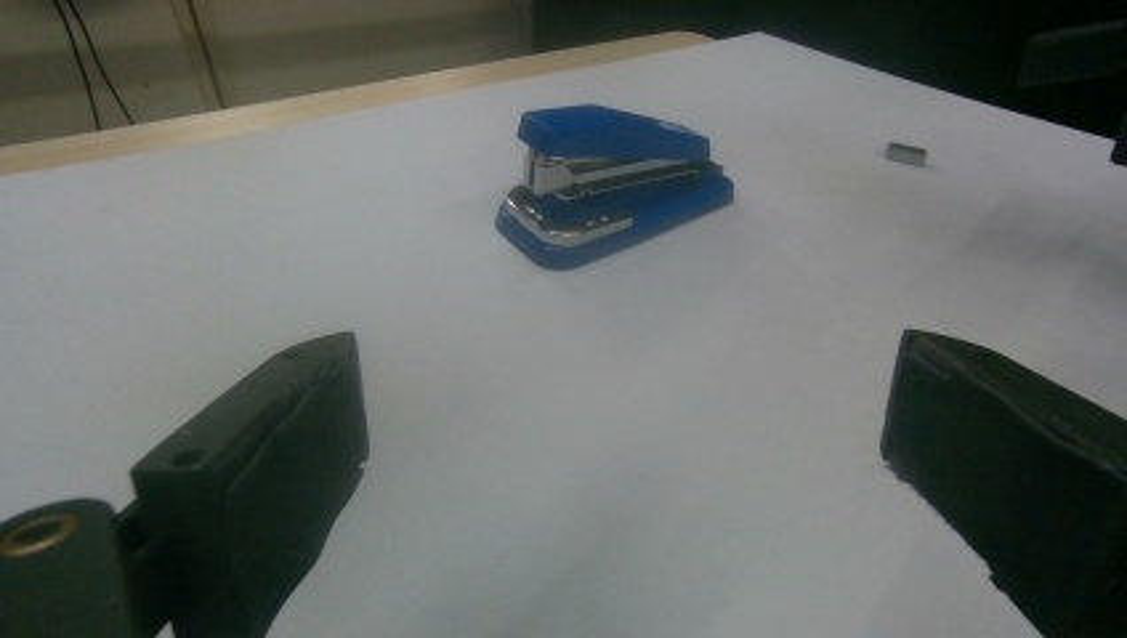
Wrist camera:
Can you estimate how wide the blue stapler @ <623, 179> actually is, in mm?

68

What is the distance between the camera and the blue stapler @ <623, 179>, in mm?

287

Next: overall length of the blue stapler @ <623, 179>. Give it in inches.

4.3

